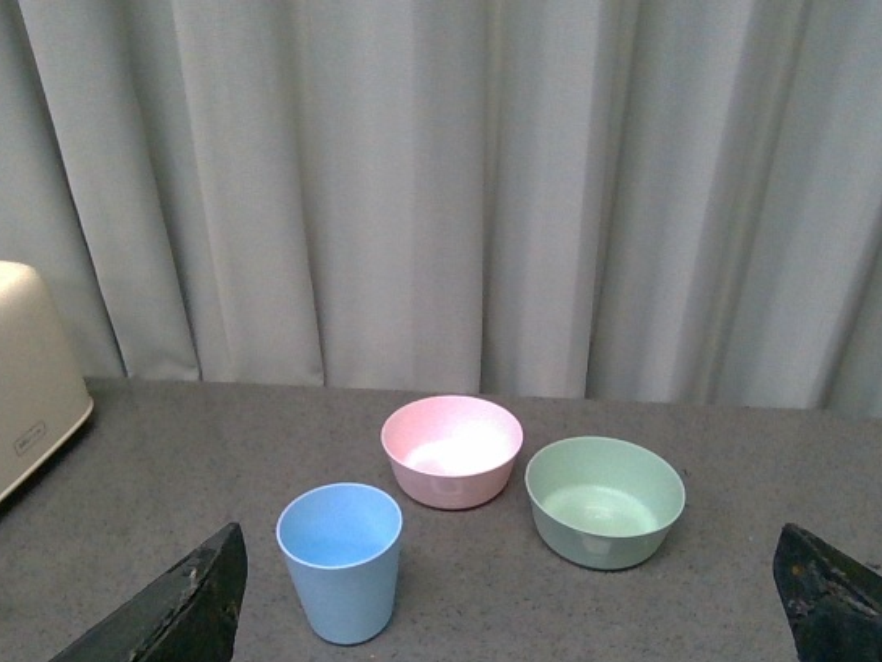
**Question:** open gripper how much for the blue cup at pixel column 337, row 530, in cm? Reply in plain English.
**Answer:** Close to 6.5 centimeters.

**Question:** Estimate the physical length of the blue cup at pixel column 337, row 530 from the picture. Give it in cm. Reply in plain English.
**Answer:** Approximately 10.1 centimeters.

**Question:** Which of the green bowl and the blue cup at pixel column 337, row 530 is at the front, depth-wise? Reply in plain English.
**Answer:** The blue cup is in front.

